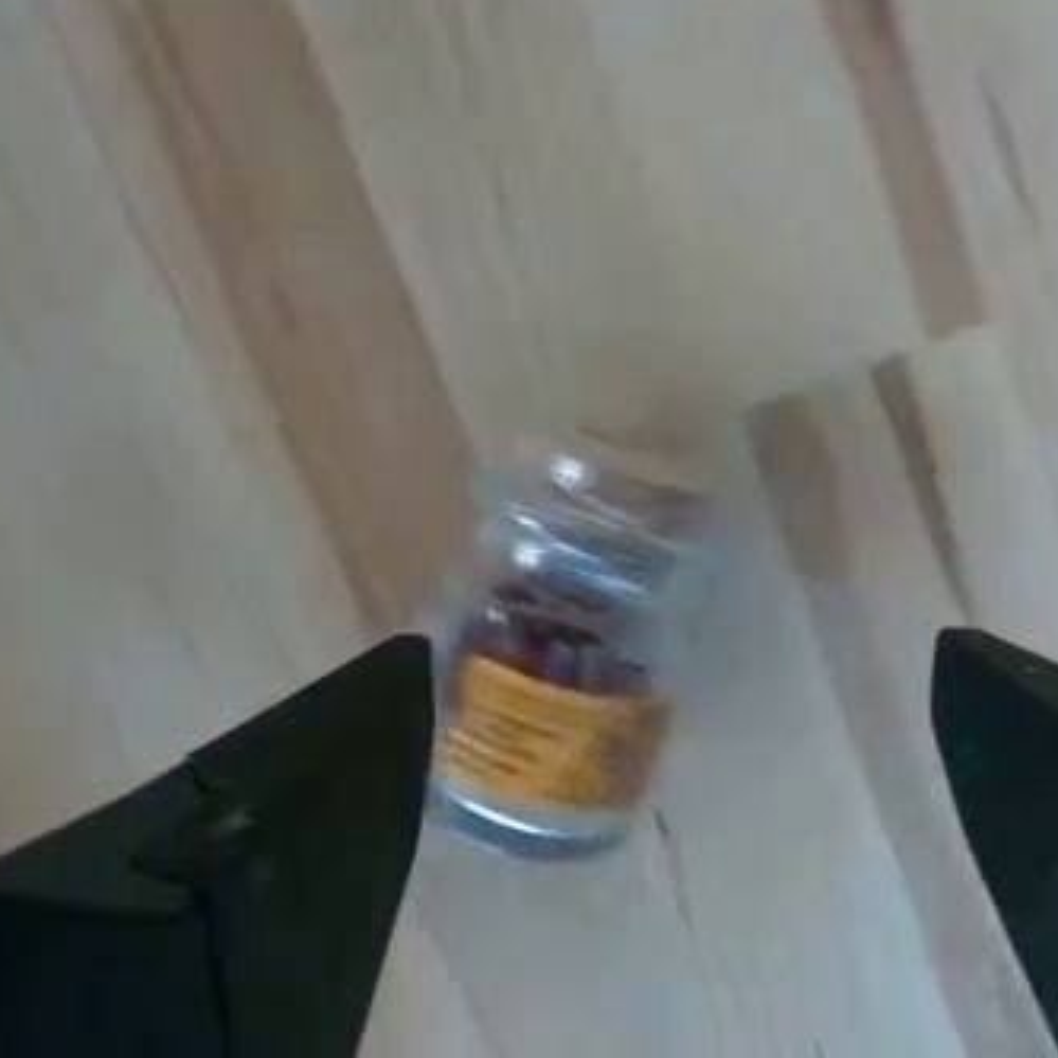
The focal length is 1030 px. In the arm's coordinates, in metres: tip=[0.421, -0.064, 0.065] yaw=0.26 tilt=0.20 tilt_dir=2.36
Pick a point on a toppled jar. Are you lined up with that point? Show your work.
Toppled jar: pixel (560, 652)
Where the gripper would land: (682, 564)
Error right in the image ≈ -0.017 m
Error up in the image ≈ -0.010 m
Image right, in the arm's axes = (cos(yaw), sin(yaw)) = (cos(0.26), sin(0.26)) = (0.966, 0.257)
Image up, in the arm's axes = (-sin(yaw), cos(yaw)) = (-0.257, 0.966)
Move = error right · image right + error up · image up = -0.017 · (0.966, 0.257) + (-0.010) · (-0.257, 0.966) = (-0.014, -0.014) m
New position = tip + move = (0.421, -0.064) + (-0.014, -0.014) = (0.407, -0.078) m
Distance to move = √((-0.014)² + (-0.014)²) = 0.01980 m
Lined up (within 0.02 m)? 0.01980 < 0.02, so yes
